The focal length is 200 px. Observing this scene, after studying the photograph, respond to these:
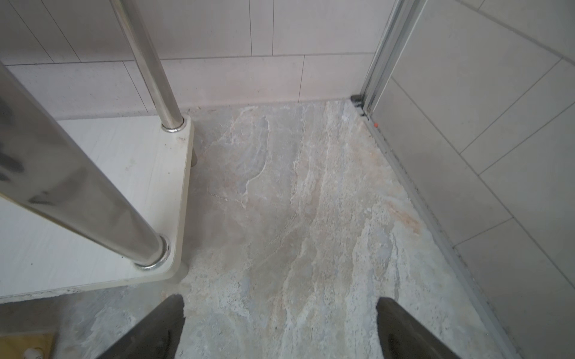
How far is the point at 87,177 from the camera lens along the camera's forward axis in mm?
102

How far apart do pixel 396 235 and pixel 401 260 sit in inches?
1.24

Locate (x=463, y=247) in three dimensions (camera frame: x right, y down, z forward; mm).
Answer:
(271, 78, 293)

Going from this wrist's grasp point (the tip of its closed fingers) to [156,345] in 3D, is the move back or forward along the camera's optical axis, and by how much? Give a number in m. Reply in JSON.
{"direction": "back", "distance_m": 0.024}

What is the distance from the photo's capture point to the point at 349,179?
317mm

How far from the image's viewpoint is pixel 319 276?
0.238m

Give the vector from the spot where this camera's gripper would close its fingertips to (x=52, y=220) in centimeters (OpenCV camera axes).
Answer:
(-11.2, -3.7, 0.4)

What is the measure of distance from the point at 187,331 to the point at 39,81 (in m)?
0.440

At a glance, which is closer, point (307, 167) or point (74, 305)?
point (74, 305)

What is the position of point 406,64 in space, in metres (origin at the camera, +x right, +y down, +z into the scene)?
(0.227, -0.208, 0.356)

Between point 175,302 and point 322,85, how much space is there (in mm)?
445

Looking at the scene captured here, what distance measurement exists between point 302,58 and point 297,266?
34.5 centimetres

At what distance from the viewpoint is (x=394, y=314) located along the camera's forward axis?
3.20 inches

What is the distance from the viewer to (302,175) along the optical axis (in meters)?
0.316

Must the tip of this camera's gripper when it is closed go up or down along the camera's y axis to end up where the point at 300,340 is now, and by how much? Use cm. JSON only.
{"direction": "down", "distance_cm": 9.1}

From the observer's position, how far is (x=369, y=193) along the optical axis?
12.08 inches

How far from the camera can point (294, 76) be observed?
39.9 cm

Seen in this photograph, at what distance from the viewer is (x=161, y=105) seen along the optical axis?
231mm

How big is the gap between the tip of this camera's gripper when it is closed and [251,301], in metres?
0.143

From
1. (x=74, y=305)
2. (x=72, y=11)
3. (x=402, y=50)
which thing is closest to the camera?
(x=74, y=305)

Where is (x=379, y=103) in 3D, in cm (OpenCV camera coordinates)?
(21.5, -17.1, 42.7)

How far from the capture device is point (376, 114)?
437mm

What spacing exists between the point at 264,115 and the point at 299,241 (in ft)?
0.791

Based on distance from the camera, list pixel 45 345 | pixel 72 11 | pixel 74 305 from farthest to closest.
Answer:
pixel 72 11, pixel 74 305, pixel 45 345

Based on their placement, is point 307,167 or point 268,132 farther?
point 268,132

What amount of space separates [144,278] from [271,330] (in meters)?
0.129

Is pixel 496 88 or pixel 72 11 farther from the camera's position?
pixel 72 11
